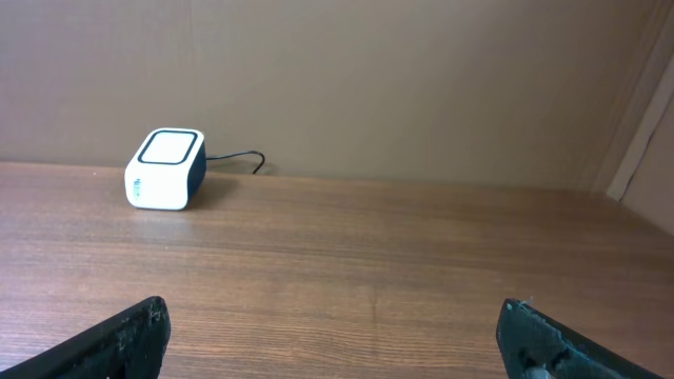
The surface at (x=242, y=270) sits 38.9 cm from the camera.
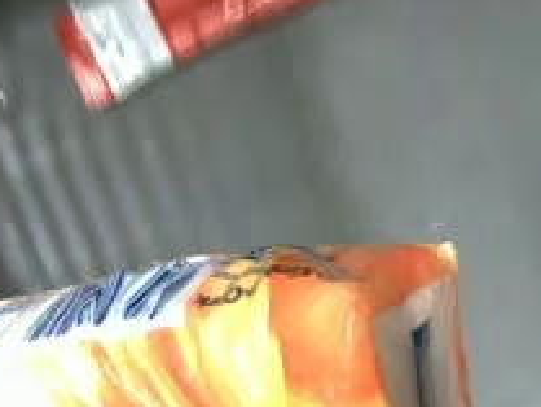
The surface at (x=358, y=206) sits 30.8 cm from the camera.
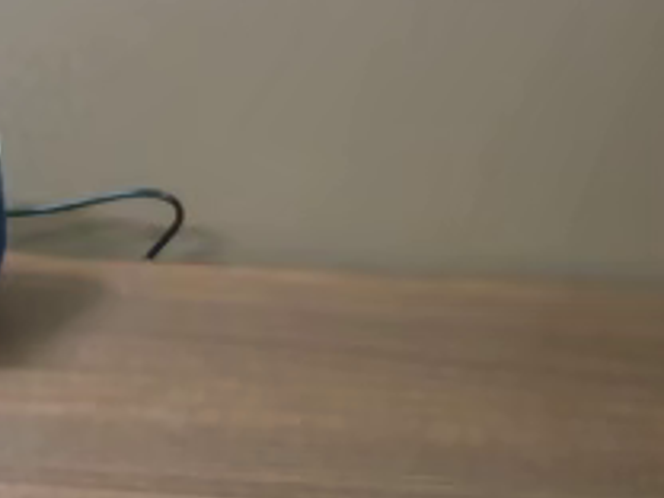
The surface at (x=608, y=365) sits 53.4 cm from the camera.
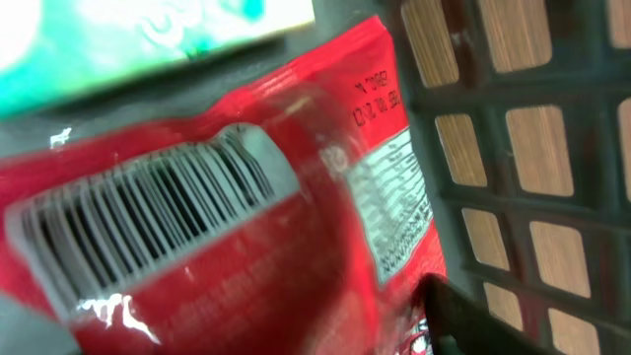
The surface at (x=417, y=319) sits 9.2 cm from the camera.
